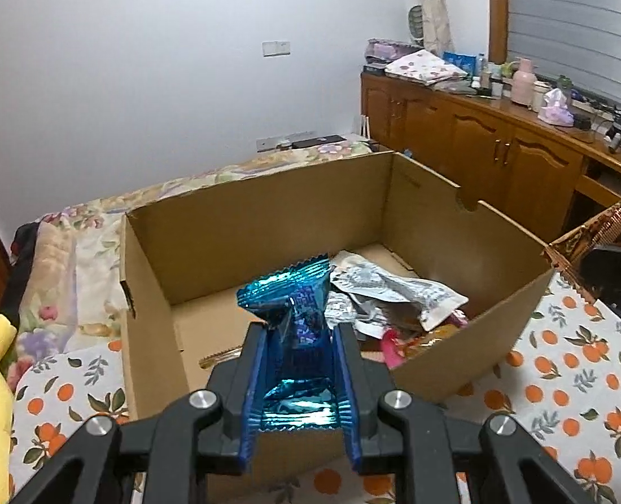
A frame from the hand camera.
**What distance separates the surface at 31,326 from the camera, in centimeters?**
54.6 cm

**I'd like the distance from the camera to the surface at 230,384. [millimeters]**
92 mm

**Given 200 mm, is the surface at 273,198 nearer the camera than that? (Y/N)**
N

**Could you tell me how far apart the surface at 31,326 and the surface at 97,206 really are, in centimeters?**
66.1 cm

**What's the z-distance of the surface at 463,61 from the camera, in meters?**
1.633 m

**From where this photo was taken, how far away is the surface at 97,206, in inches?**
42.9 in

